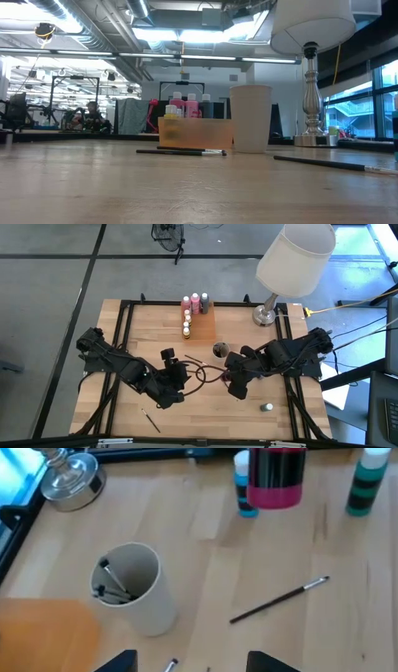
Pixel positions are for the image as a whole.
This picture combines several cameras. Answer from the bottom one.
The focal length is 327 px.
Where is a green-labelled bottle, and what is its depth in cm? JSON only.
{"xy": [366, 478], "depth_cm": 40.4}
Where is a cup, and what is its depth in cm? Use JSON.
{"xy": [133, 588], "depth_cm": 42.7}
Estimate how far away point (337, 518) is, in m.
0.47
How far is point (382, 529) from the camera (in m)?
0.44
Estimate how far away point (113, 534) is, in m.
0.58
